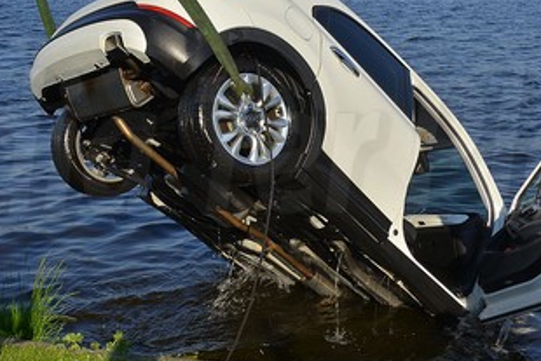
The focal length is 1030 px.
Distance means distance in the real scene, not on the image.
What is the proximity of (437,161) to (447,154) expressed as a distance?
0.13m

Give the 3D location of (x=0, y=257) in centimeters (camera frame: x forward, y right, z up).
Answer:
(1155, -298, -85)

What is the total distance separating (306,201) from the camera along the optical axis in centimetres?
638

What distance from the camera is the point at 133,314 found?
31.8 ft

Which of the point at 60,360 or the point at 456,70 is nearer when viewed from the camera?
the point at 60,360

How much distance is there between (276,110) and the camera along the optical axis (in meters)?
6.04

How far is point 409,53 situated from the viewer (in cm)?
2917

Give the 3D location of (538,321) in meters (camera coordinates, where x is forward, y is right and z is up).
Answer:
(9.43, 2.48, -1.31)

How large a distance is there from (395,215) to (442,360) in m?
1.89

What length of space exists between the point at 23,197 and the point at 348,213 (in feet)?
28.0

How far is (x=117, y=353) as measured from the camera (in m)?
6.41

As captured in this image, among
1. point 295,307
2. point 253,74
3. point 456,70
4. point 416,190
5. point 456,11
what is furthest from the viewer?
point 456,11

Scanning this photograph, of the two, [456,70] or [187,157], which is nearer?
[187,157]

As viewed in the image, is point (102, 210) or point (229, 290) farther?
point (102, 210)

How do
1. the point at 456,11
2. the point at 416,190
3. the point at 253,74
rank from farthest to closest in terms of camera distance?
the point at 456,11
the point at 416,190
the point at 253,74

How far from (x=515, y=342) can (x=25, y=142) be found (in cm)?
1139

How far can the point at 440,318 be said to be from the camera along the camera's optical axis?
8318 mm

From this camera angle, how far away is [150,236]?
486 inches

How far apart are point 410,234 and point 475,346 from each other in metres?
1.61

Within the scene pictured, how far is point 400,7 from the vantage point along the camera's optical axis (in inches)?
1904

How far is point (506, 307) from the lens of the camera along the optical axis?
25.7ft

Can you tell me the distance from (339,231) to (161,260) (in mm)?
4831

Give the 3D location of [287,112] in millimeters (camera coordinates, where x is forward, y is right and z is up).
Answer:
(6075, 99, 404)
